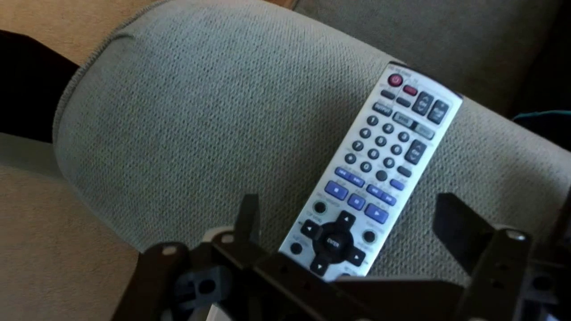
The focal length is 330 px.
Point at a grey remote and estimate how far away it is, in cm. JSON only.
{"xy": [371, 175], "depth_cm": 20.3}
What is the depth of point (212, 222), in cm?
23.2
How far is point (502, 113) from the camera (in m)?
0.48
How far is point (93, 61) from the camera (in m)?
0.27
